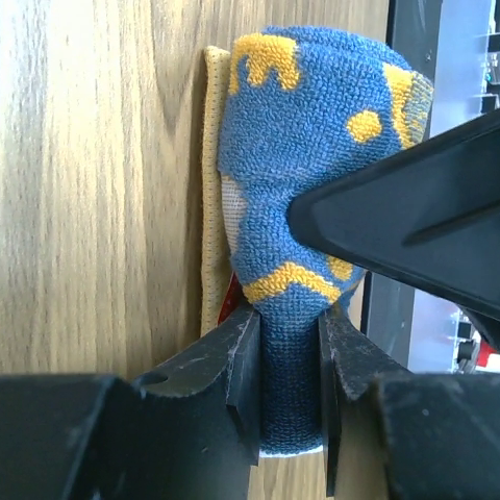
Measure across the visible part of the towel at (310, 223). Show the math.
Physical size ≈ 12.3 cm
Edges: (278, 454), (337, 32)
Size in pixels = √((337 − 278)² + (454 − 32)²) = 426 px
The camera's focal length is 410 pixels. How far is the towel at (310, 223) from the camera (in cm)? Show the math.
Distance from the camera = focal length × physical size ÷ size in pixels = 410 × 12.3 ÷ 426 = 11.8 cm
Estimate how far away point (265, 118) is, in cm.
11.5
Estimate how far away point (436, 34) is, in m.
0.391
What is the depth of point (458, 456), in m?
0.030
